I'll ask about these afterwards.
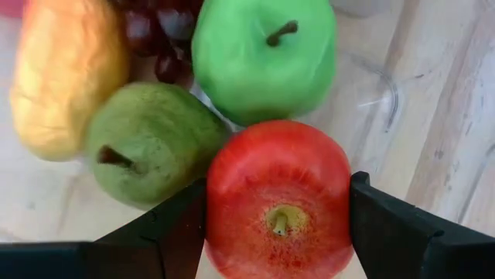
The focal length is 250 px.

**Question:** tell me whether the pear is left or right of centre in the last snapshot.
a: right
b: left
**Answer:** b

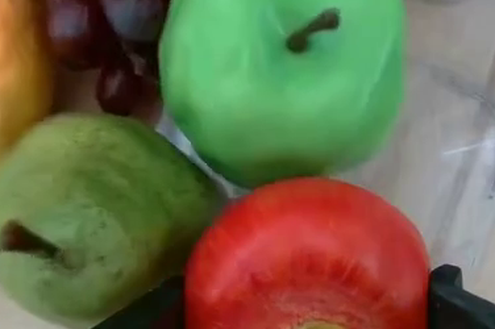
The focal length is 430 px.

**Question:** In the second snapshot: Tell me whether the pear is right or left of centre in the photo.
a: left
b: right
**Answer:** a

